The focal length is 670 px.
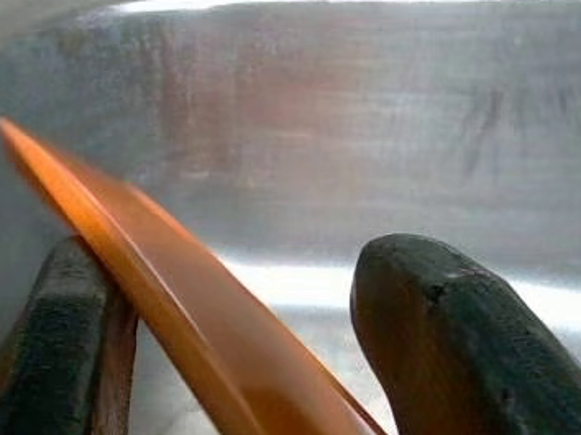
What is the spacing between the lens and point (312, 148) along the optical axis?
13.26 inches

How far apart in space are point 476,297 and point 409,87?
25.5 cm

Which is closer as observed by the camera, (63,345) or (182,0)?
(63,345)

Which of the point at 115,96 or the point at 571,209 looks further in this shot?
the point at 571,209

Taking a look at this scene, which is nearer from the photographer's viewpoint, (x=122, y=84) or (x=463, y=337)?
(x=463, y=337)

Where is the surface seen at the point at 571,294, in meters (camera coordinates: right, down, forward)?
(0.149, 0.041, 0.373)

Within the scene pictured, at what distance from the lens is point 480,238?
0.37 meters

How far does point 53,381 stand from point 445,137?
0.30 metres

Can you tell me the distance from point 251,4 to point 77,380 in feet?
0.86

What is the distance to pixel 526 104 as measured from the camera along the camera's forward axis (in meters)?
0.32

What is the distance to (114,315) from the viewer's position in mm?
71

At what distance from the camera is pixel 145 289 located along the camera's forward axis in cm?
7.8

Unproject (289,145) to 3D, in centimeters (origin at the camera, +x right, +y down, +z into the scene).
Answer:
(-0.1, -3.7, 33.6)

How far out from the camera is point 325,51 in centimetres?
31.0

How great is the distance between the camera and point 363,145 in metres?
0.34

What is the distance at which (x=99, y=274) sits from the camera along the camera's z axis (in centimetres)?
7.6

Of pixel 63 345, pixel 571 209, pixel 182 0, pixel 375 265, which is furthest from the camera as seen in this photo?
pixel 571 209

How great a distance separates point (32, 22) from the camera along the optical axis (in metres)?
0.27

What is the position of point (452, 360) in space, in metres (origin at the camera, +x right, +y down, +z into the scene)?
(0.017, 0.015, 0.072)

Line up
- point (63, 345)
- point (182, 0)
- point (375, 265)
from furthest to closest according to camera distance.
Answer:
point (182, 0) → point (375, 265) → point (63, 345)

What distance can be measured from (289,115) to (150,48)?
0.08 meters

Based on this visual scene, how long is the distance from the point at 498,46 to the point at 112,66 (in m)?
0.17
